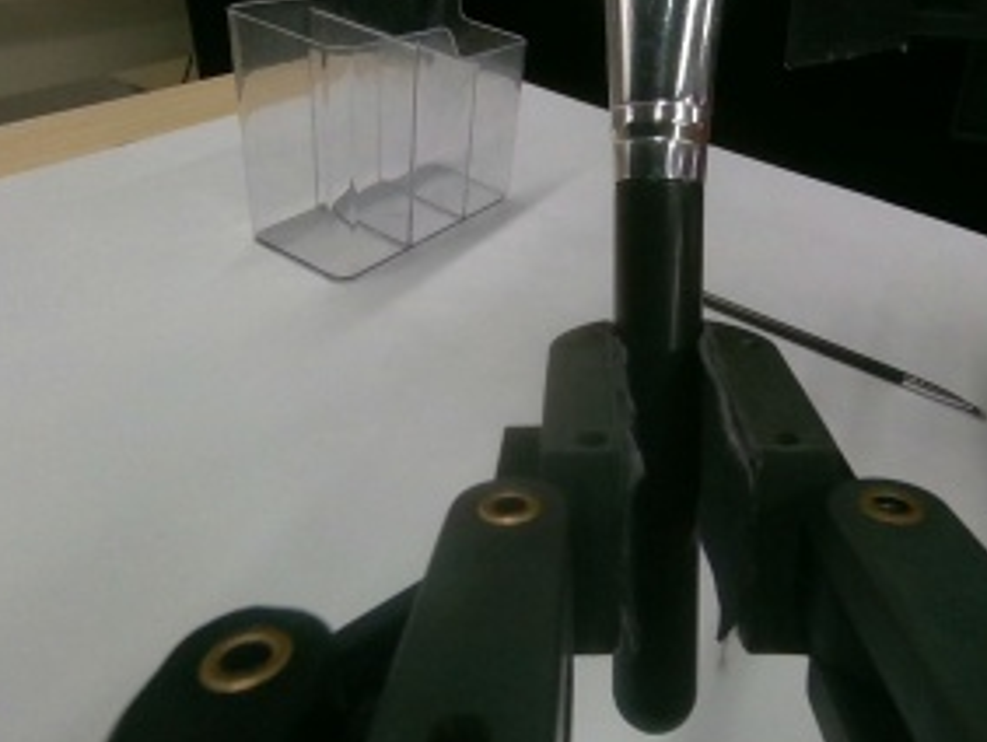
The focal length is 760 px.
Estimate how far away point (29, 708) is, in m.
0.170
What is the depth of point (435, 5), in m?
0.376
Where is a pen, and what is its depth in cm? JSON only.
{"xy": [901, 376], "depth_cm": 33.6}
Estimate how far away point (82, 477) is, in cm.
22.3
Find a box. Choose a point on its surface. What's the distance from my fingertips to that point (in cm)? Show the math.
Where the fingertips would meet: at (650, 391), depth ~ 11.4 cm
Box: at (376, 78), depth ~ 28.9 cm
Forward = object depth - fingertip depth = 28.9 - 11.4 = 17.5 cm
Right of the fingertips ~ -8.9 cm
Down from the fingertips ~ -10.7 cm
Straight-line distance = sqrt(forward**2 + right**2 + down**2) = sqrt(17.5**2 + (-8.9)**2 + (-10.7)**2) = 22.4 cm
